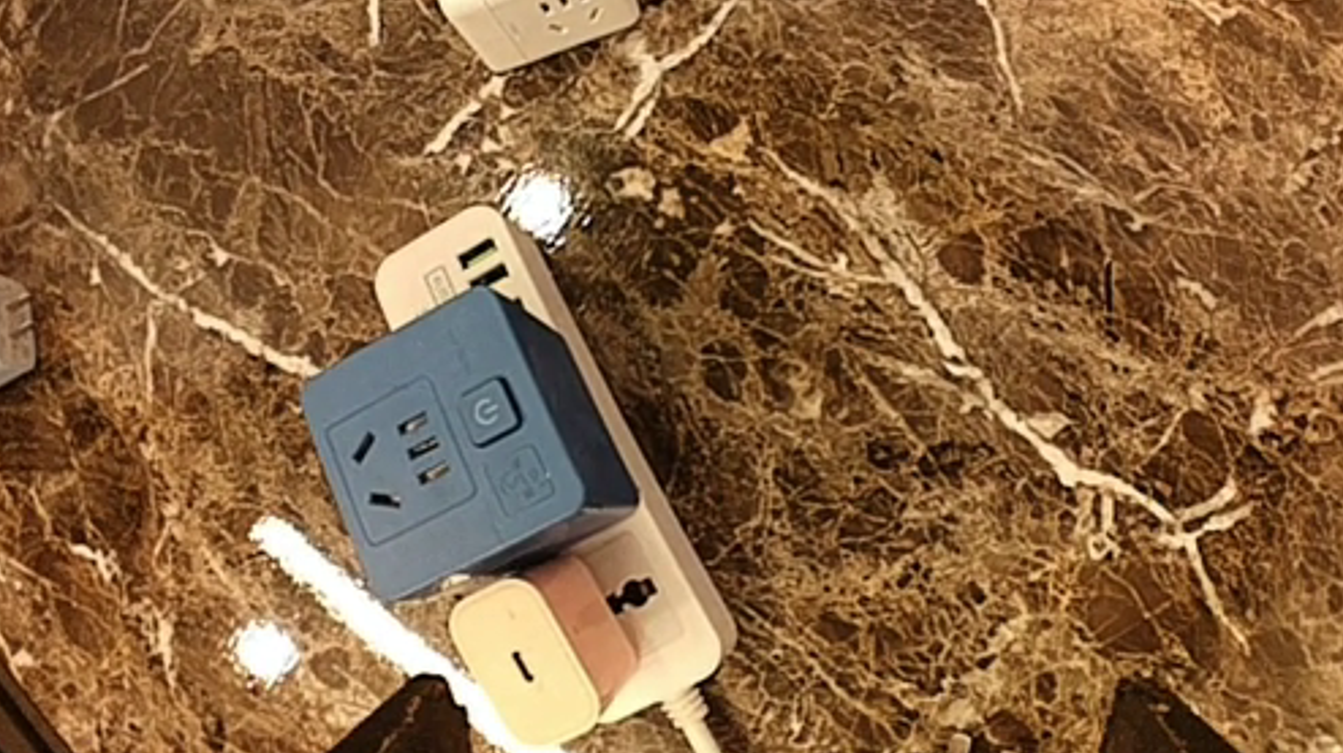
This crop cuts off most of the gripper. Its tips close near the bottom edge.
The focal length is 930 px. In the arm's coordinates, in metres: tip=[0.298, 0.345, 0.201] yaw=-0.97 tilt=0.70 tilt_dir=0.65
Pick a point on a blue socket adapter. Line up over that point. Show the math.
Blue socket adapter: pixel (468, 452)
Where the gripper would land: (817, 581)
Offset right in the image ≈ -0.077 m
Offset up in the image ≈ 0.035 m
Image right, in the arm's axes = (cos(yaw), sin(yaw)) = (cos(-0.97), sin(-0.97)) = (0.565, -0.825)
Image up, in the arm's axes = (-sin(yaw), cos(yaw)) = (0.825, 0.565)
Move = offset right × image right + offset up × image up = -0.077 × (0.565, -0.825) + 0.035 × (0.825, 0.565) = (-0.015, 0.083) m
Target = tip + move = (0.298, 0.345) + (-0.015, 0.083) = (0.283, 0.428) m
Distance to move = √((-0.015)² + 0.083²) = 0.084 m
Lined up to begin with (within 0.02 m)? 0.084 ≥ 0.02, so no
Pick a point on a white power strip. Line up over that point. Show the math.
White power strip: pixel (642, 561)
Where the gripper would land: (817, 581)
Offset right in the image ≈ -0.048 m
Offset up in the image ≈ 0.008 m
Image right, in the arm's axes = (cos(yaw), sin(yaw)) = (cos(-0.97), sin(-0.97)) = (0.565, -0.825)
Image up, in the arm's axes = (-sin(yaw), cos(yaw)) = (0.825, 0.565)
Move = offset right × image right + offset up × image up = -0.048 × (0.565, -0.825) + 0.008 × (0.825, 0.565) = (-0.021, 0.044) m
Target = tip + move = (0.298, 0.345) + (-0.021, 0.044) = (0.277, 0.389) m
Distance to move = √((-0.021)² + 0.044²) = 0.049 m
Lined up to begin with (within 0.02 m)? 0.049 ≥ 0.02, so no
